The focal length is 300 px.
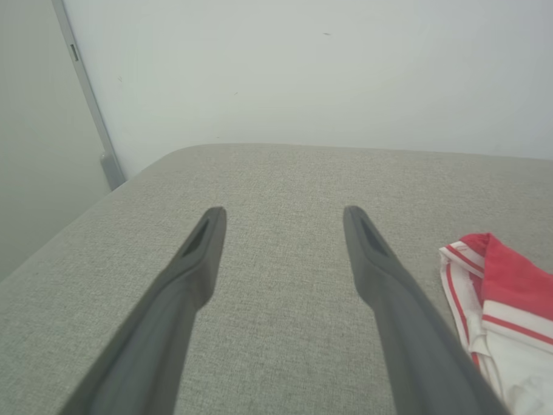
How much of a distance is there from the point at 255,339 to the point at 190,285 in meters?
0.154

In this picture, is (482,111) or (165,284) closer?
(165,284)

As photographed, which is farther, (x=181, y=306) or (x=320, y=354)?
(x=320, y=354)

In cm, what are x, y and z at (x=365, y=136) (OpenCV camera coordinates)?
(20.1, -16.1, 64.9)

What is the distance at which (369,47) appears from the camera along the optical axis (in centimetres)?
55.2

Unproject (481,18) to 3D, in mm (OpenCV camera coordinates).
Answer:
(366, -339, 478)

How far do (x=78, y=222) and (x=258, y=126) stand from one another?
44.0 cm

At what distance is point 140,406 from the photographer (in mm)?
57

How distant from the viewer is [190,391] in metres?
0.194

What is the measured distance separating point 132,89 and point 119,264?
61.2cm

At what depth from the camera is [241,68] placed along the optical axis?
643 mm

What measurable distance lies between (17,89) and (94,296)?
0.609 metres

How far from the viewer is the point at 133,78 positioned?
72.7cm

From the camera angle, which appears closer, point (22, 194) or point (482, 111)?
point (482, 111)

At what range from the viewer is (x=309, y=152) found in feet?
1.590

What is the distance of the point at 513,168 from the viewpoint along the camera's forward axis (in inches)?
14.76

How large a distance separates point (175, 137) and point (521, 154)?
817 mm

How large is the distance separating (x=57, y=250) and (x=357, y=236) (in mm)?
364

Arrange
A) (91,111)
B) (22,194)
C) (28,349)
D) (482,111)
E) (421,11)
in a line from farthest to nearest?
1. (91,111)
2. (22,194)
3. (482,111)
4. (421,11)
5. (28,349)

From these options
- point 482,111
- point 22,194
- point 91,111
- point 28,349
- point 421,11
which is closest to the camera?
point 28,349

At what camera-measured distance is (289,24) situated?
57.0 cm

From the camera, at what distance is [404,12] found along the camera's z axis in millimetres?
506

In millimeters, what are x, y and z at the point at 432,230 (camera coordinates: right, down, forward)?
(153, 23, 280)
